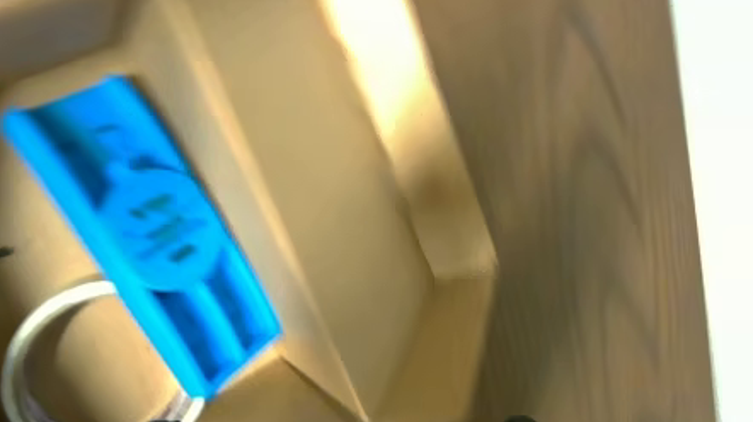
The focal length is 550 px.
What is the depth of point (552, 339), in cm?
40.0
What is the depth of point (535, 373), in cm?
39.7
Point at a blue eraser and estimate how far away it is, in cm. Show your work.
Position in the image: (92, 142)
Edge pixels: (61, 98), (247, 361)
Apparent size = √((247 − 61)² + (361 − 98)²) = 322 px
Real size ≈ 14.0 cm
Distance from the camera = focal length × real size ÷ apparent size = 550 × 14.0 ÷ 322 = 23.9 cm
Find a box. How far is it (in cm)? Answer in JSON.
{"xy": [324, 155], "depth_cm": 25.6}
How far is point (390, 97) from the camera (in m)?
0.30
